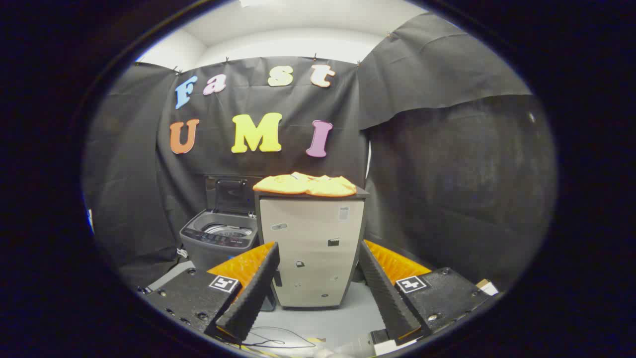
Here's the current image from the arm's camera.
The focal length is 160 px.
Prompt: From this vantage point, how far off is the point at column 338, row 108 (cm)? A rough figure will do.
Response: 106 centimetres.

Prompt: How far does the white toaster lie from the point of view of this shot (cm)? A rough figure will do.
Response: White toaster not visible.

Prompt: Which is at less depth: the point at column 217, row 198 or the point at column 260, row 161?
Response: The point at column 217, row 198.

